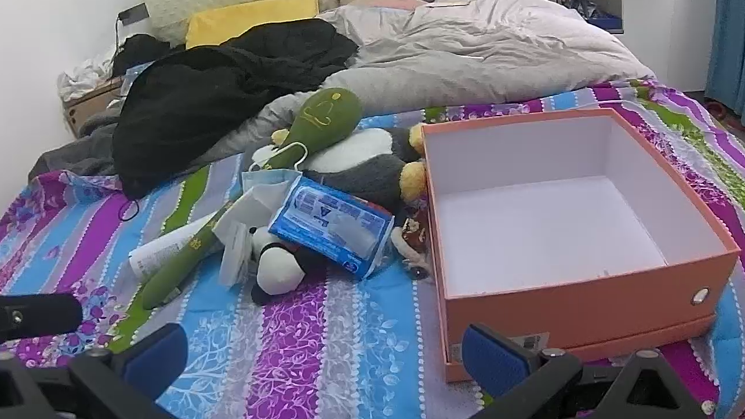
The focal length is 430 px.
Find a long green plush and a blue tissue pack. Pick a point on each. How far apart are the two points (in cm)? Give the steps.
Long green plush: pixel (329, 116), depth ≈ 61.5 cm
Blue tissue pack: pixel (319, 218), depth ≈ 55.8 cm
Difference across the image ≈ 15.0 cm
Depth difference = 61.5 − 55.8 = 5.7 cm
Distance = √(difference across the image² + depth difference²) = √(15.0² + 5.7²) = 16.0 cm
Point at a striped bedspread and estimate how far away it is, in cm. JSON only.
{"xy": [339, 361], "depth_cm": 43.6}
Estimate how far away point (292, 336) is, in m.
0.48
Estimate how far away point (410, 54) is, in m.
0.97
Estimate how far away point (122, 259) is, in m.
0.67
